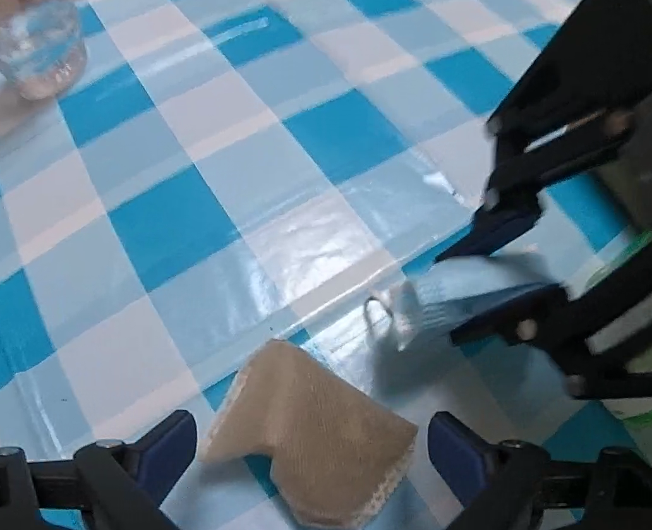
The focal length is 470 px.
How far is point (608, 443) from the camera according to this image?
0.196m

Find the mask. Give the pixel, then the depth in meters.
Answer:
[436, 302], 0.159 meters

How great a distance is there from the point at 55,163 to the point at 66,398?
14.2 centimetres

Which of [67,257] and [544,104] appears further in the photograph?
[67,257]

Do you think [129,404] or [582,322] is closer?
[582,322]

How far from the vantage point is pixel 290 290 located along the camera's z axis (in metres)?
0.221

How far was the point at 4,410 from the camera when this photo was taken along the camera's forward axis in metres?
0.185

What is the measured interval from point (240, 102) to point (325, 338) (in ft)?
0.500

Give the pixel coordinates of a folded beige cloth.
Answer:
(318, 431)

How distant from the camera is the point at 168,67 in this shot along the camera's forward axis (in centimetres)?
28.0

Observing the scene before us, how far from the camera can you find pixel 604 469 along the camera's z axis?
0.075m

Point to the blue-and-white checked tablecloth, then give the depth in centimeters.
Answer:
(167, 223), 23.2 centimeters

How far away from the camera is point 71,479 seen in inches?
3.05

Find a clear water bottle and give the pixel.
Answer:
[20,17]

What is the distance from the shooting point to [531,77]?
14.2 cm

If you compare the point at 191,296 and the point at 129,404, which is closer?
the point at 129,404

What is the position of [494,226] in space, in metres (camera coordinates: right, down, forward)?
(0.061, -0.015, 0.164)

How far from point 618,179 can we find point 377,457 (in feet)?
0.723

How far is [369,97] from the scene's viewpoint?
0.276 metres

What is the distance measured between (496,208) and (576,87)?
55mm

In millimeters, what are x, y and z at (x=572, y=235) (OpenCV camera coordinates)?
(142, -19, 245)
